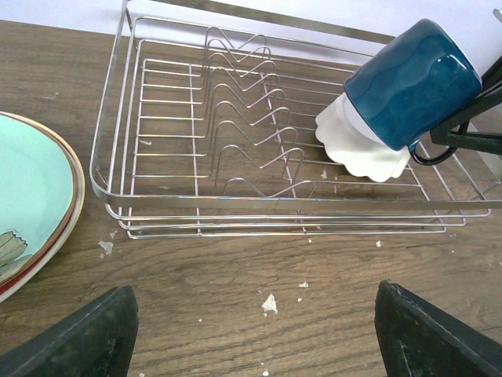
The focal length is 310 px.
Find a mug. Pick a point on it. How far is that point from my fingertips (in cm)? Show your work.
Where the fingertips would meet: pixel (256, 303), depth ≈ 9.5 cm
Mug: pixel (420, 78), depth ≈ 24.8 cm
Ahead = object depth - fingertip depth = 24.8 - 9.5 = 15.3 cm
Right of the fingertips ≈ 13.5 cm
Down from the fingertips ≈ -12.6 cm
Distance = sqrt(ahead^2 + right^2 + down^2) = sqrt(15.3^2 + 13.5^2 + (-12.6)^2) = 24.0 cm
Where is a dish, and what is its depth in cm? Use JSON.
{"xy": [34, 245], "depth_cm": 21.5}
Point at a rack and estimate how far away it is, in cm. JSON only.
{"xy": [206, 148], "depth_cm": 39.1}
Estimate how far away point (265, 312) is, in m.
0.29
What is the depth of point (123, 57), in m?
0.46
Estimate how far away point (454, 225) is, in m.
0.42
